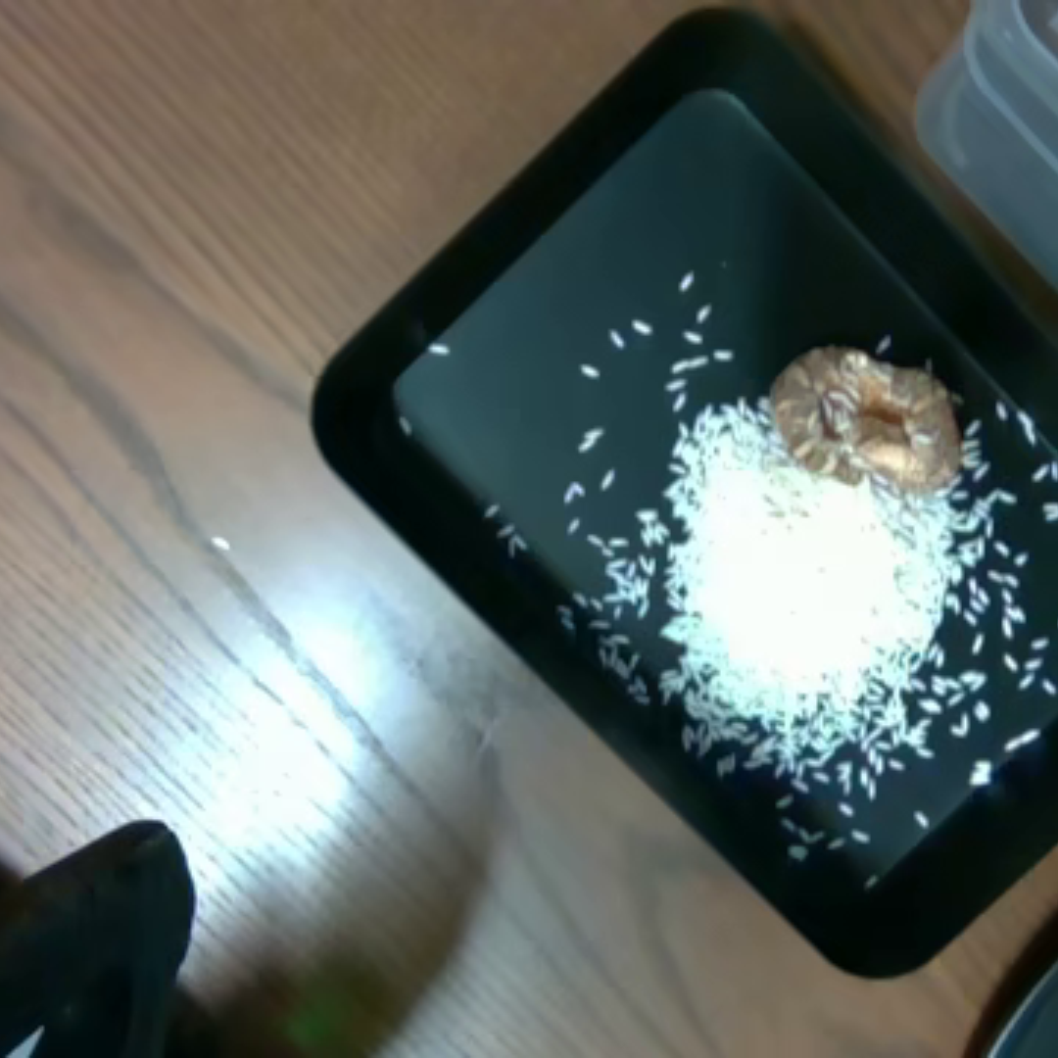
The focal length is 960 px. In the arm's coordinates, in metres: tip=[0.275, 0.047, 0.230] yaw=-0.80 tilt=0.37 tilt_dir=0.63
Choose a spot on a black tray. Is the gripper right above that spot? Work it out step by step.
Black tray: at (715, 174)
Spot straight below the gripper: (599, 566)
Offset right in the picture: about 0.037 m
Offset up in the picture: about 0.131 m
Picture right, in the arm's axes = (cos(yaw), sin(yaw)) = (cos(-0.80), sin(-0.80)) = (0.697, -0.717)
Picture up, in the arm's axes = (-sin(yaw), cos(yaw)) = (0.717, 0.697)
Move = offset right * picture right + offset up * picture up = 0.037 * (0.697, -0.717) + 0.131 * (0.717, 0.697) = (0.120, 0.065) m
Goal = tip + move = (0.275, 0.047) + (0.120, 0.065) = (0.395, 0.112) m
Distance to move = sqrt(0.120^2 + 0.065^2) = 0.136 m
Lined up (within 0.02 m)? 0.136 >= 0.02, so no
